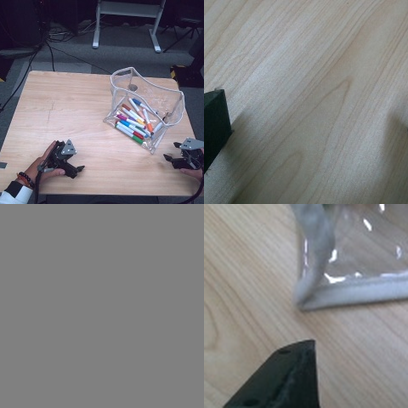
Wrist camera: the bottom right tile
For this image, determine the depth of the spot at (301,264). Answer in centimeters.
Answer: 16.3 centimeters
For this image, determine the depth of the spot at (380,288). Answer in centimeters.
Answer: 14.7 centimeters
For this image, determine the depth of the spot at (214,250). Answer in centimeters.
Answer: 17.1 centimeters
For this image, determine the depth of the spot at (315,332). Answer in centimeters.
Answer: 14.5 centimeters
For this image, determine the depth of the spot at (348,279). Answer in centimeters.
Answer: 15.7 centimeters
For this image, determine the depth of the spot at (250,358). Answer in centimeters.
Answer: 14.2 centimeters
